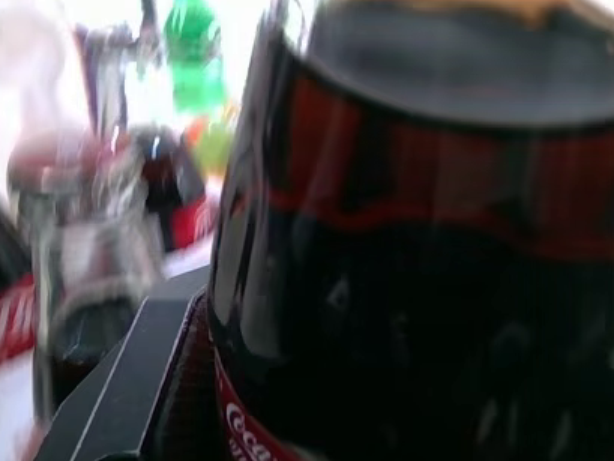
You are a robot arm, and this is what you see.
The image puts pixel (x=105, y=460) at a depth of 0.055 m.
The estimated depth of pixel (x=56, y=8) from the camera is 0.448 m.
In camera coordinates, pixel (x=80, y=457) has a depth of 0.056 m.
Pixel (x=224, y=401) is at a depth of 0.064 m.
Pixel (x=311, y=458) has a depth from the camera of 0.057 m.
From the viewpoint of this photo, pixel (x=101, y=421) is 0.059 m away.
